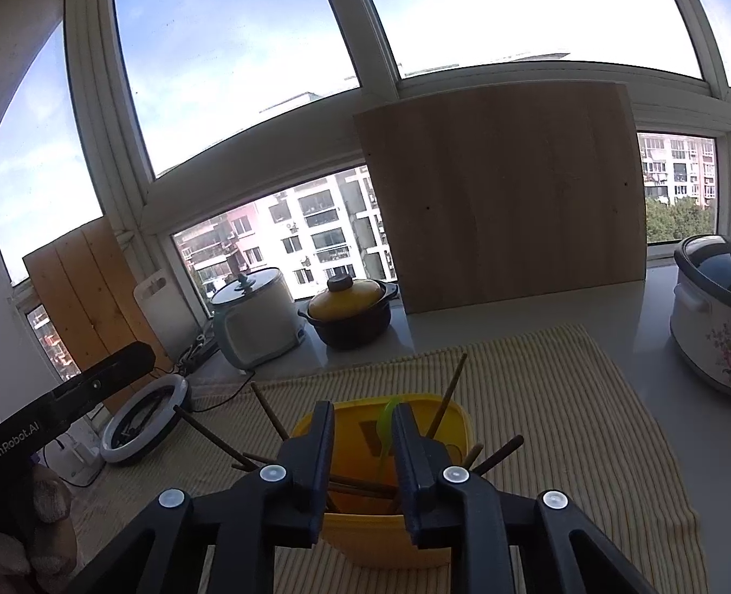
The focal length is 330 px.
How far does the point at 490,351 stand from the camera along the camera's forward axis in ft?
1.60

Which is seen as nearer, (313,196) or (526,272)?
(526,272)

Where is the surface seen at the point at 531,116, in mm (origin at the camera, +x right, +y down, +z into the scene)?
(296, -328, 482)

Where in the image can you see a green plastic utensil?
(387, 423)

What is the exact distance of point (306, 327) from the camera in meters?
0.76

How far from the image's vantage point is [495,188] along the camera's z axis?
0.55 m

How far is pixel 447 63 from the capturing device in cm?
54.9

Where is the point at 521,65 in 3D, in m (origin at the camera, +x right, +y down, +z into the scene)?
(0.317, -0.479, 0.506)

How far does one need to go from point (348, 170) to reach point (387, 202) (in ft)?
0.46

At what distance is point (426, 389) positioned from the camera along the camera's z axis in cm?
46.2

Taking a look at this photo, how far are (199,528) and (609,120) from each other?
74.6cm

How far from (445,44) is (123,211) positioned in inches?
35.04

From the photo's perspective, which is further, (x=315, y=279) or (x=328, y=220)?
(x=315, y=279)

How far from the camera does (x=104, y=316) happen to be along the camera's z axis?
603 millimetres

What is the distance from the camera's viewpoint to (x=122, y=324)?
2.123 feet

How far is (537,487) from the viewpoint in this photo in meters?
0.27

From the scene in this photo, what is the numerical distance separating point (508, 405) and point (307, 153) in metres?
0.57

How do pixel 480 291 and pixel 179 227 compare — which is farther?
pixel 179 227
